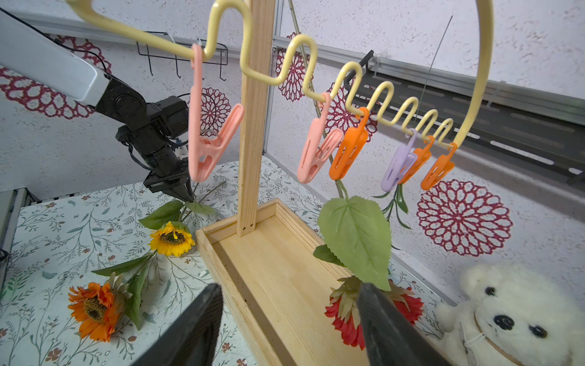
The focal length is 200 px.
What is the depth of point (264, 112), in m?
0.394
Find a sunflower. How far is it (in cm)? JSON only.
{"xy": [171, 240], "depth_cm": 45.1}
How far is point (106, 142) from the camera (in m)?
0.607
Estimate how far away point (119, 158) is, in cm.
64.7
